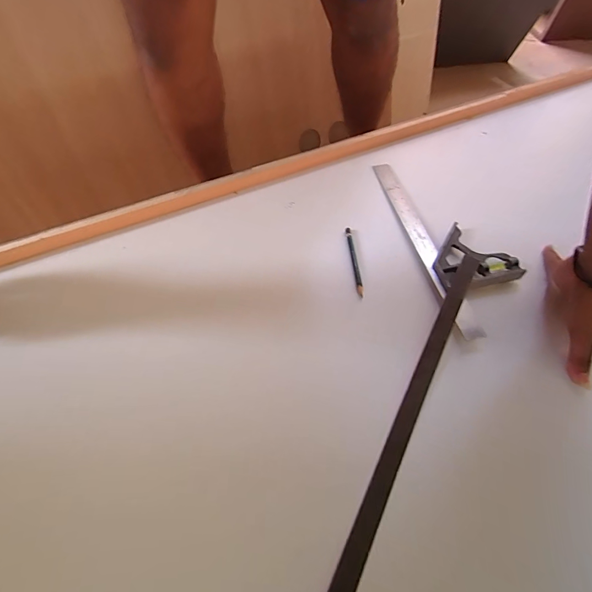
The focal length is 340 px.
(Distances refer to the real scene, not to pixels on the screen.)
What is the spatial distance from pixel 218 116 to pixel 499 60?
3.963 ft

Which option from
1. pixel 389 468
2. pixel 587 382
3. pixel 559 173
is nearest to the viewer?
pixel 389 468

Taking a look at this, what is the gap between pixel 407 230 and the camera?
465 mm

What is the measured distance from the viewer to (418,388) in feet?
1.161

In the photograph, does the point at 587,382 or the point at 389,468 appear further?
the point at 587,382

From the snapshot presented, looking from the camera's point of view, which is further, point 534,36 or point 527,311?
point 534,36

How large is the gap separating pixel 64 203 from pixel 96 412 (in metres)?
0.508

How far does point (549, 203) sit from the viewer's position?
1.984 feet

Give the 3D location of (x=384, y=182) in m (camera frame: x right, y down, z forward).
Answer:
(0.132, -0.169, 0.513)

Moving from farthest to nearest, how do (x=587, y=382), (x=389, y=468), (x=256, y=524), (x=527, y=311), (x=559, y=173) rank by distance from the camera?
(x=559, y=173), (x=527, y=311), (x=256, y=524), (x=587, y=382), (x=389, y=468)

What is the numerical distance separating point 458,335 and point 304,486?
24.1 centimetres

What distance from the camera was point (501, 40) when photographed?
1210 mm

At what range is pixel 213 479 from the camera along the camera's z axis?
42.4 cm

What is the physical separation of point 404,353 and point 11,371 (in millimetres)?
432

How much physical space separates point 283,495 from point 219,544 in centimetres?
10.9

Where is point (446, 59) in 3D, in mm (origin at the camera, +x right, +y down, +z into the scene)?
(558, -880, 1279)

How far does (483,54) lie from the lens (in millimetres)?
1240

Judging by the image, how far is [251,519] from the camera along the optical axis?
1.334 ft

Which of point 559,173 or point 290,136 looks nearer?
point 559,173

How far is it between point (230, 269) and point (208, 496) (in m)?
0.291

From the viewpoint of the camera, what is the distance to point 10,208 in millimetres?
677

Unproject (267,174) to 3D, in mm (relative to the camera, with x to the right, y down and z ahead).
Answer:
(-41, -174, 493)

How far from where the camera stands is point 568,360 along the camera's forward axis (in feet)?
1.244
